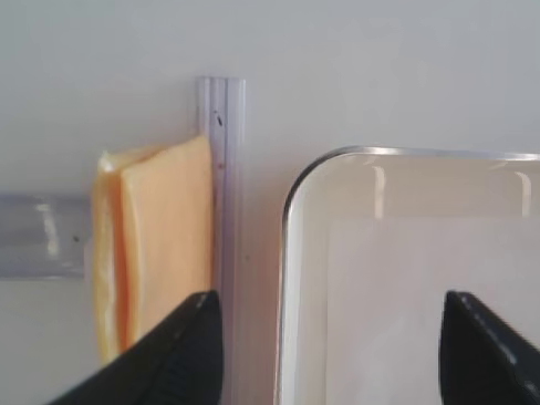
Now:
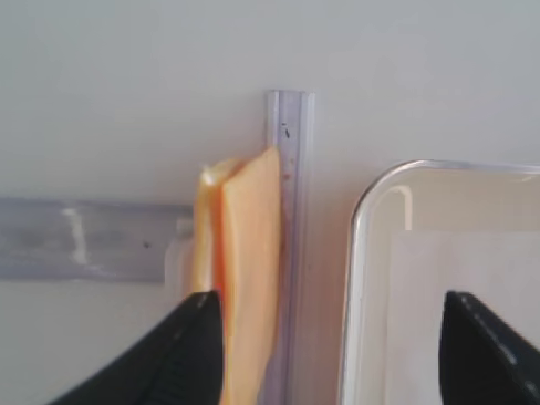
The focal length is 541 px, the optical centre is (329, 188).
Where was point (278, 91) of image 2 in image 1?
[209, 78]
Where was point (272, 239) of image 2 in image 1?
[201, 229]
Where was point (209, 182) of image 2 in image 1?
[108, 168]
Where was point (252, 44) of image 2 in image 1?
[180, 29]
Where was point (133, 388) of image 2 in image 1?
on the gripper
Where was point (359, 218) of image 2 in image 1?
[292, 207]
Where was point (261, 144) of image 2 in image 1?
[192, 132]
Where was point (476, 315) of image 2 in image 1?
on the gripper
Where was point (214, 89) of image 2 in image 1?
[140, 74]
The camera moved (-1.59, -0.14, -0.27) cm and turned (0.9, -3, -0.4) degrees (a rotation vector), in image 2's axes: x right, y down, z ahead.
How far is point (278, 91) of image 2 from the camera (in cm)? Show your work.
Same point in image 1: (209, 78)
Lens distortion: small
With the camera's turn undone = (209, 78) rotated by (-0.9, 3, 0.4) degrees = (239, 87)
Shift in x = 239 - 278 = -39 px
Pixels from centre = 239 - 329 = -90 px
Depth = (focal length * move right - pixels from centre * move ahead) / shift = (541 * (-1.59) - (-90) * (-0.27)) / (-39) = (-860.19 - 24.3) / (-39) = -884.49 / (-39) = 22.7 cm
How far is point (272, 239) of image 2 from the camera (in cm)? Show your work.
Same point in image 1: (201, 229)
Lens distortion: small
With the camera's turn undone = (201, 229) rotated by (-0.9, 3, 0.4) degrees = (230, 236)
Shift in x = 230 - 272 = -42 px
Pixels from centre = 230 - 329 = -99 px
Depth = (focal length * move right - pixels from centre * move ahead) / shift = (541 * (-1.59) - (-99) * (-0.27)) / (-42) = (-860.19 - 26.73) / (-42) = -886.92 / (-42) = 21.1 cm
